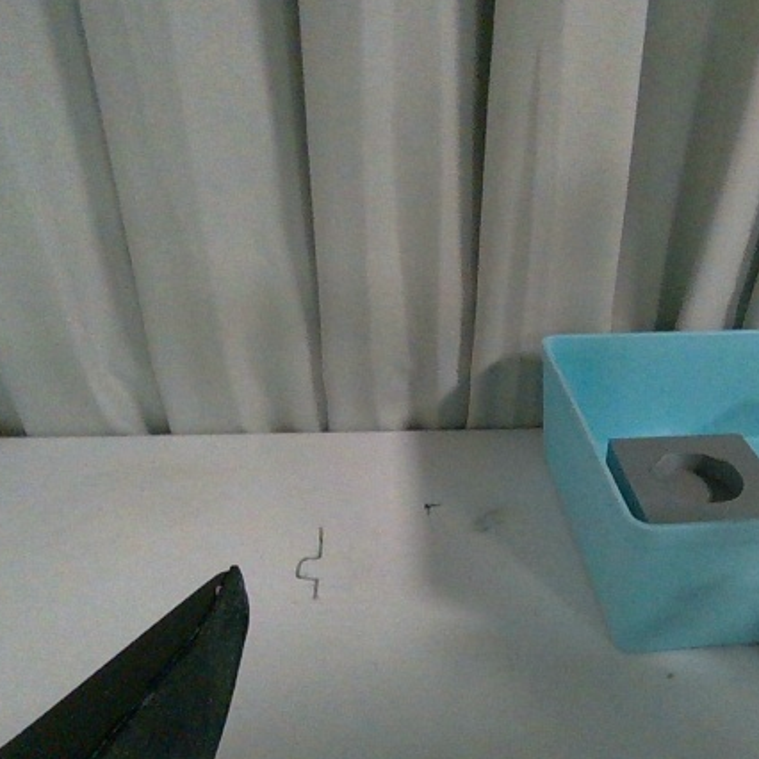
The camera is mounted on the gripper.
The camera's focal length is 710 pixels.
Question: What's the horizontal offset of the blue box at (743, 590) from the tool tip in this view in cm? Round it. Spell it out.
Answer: right: fifteen centimetres

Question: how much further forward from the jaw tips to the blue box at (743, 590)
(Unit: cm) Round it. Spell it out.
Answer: twenty-one centimetres

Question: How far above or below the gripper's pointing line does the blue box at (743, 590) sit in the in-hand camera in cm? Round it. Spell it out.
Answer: down: twenty centimetres

